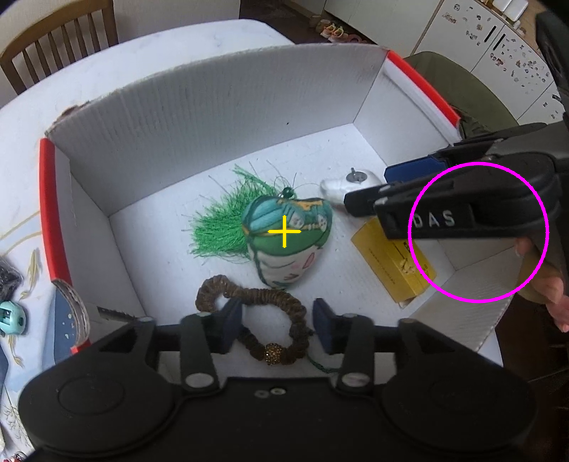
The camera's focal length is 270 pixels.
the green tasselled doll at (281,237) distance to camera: 15 centimeters
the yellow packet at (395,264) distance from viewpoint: 19 centimeters
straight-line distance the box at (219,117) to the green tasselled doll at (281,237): 10 centimeters
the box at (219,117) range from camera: 18 centimeters
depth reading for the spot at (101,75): 26 centimeters
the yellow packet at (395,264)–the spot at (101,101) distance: 23 centimeters
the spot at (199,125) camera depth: 17 centimeters
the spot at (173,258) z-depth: 19 centimeters
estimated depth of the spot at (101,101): 11 centimeters
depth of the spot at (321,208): 17 centimeters
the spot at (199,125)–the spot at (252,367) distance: 18 centimeters
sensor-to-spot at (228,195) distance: 22 centimeters
